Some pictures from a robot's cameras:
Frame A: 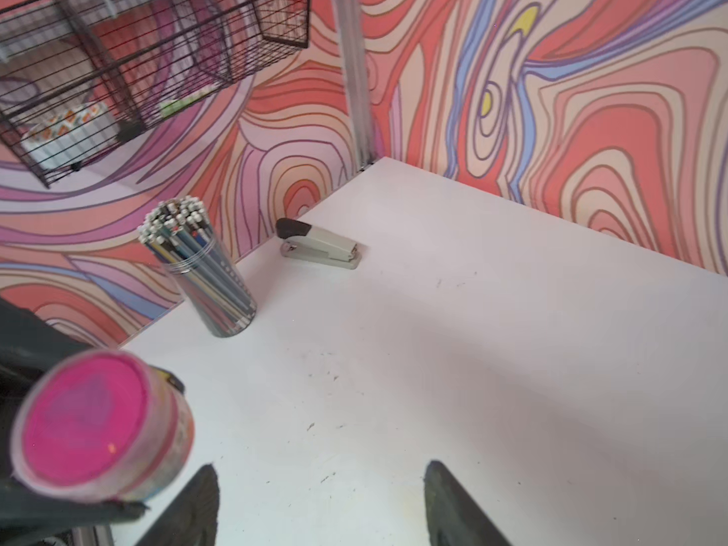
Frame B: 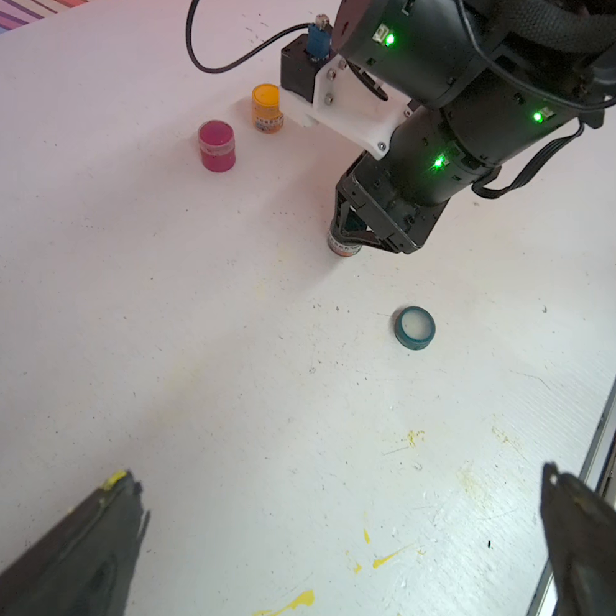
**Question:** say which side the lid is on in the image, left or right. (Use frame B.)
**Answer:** Right.

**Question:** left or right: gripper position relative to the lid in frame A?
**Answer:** Right.

